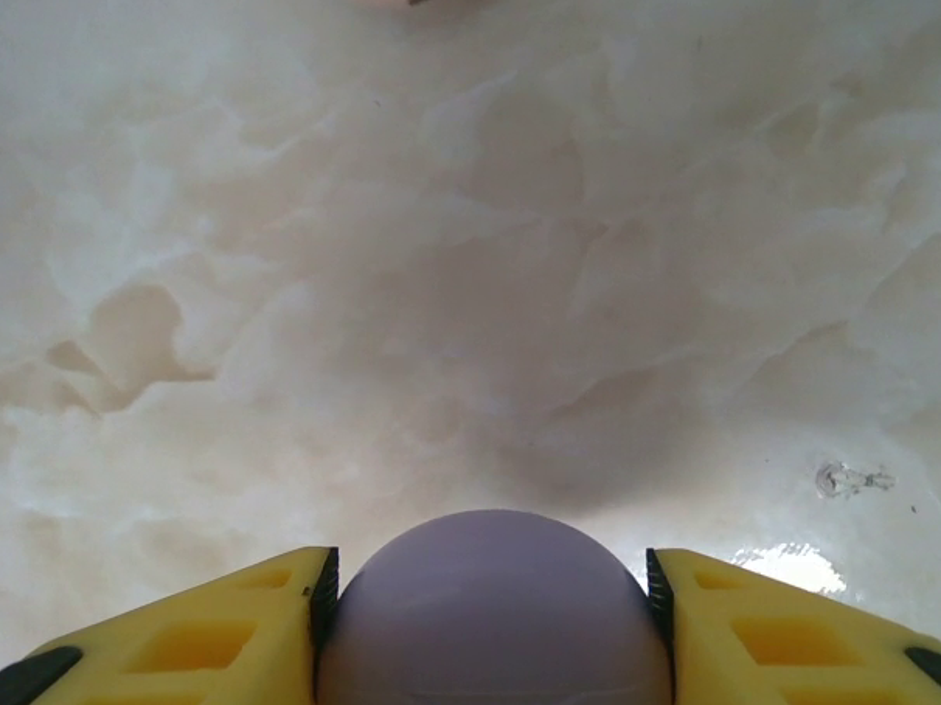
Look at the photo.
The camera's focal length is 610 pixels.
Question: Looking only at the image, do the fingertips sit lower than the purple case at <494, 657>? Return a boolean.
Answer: false

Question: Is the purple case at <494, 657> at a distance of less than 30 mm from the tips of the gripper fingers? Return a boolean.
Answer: true

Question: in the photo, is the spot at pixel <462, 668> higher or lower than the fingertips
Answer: lower

